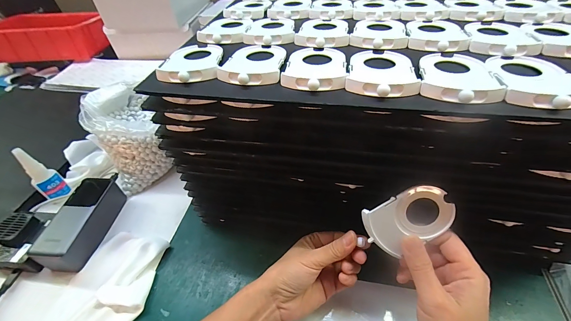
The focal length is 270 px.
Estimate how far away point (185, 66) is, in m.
0.277
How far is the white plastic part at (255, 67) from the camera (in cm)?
27.4
